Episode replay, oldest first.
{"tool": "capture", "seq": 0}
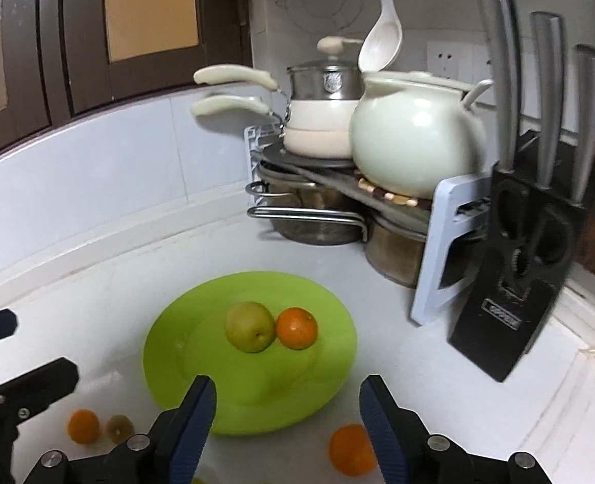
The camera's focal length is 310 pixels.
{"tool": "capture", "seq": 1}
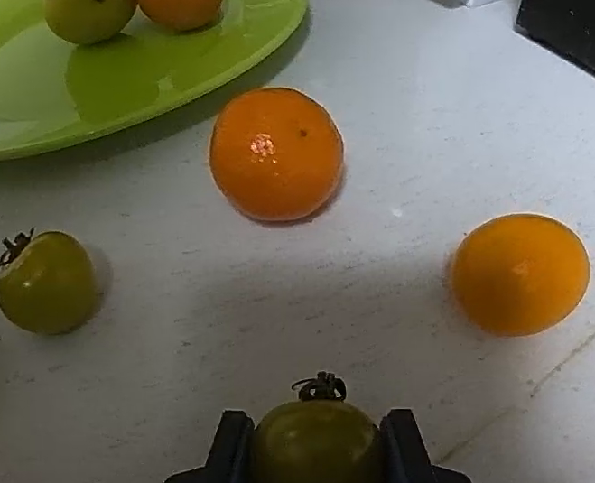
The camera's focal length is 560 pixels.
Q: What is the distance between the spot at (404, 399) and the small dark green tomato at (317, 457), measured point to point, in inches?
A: Approximately 1.7 in.
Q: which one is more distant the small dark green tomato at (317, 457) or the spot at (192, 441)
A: The spot at (192, 441).
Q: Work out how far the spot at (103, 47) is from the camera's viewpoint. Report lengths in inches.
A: Approximately 10.2 in.
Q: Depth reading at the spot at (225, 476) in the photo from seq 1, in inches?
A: Approximately 3.5 in.
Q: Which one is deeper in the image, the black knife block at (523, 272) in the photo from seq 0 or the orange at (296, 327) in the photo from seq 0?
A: The orange.
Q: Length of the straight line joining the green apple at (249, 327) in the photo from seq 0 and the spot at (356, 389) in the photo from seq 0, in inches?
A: Approximately 4.6 in.
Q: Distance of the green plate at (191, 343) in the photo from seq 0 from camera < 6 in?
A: No.
